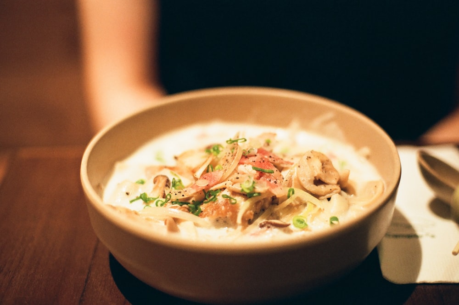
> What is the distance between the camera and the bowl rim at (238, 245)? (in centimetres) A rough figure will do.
25 cm
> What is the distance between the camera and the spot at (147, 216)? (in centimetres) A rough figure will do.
31 cm
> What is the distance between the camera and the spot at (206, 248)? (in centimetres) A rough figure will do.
25 cm
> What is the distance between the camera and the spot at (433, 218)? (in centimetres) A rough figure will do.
35 cm
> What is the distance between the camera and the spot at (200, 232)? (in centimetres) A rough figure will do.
30 cm
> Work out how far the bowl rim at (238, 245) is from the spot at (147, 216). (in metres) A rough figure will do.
0.09 m
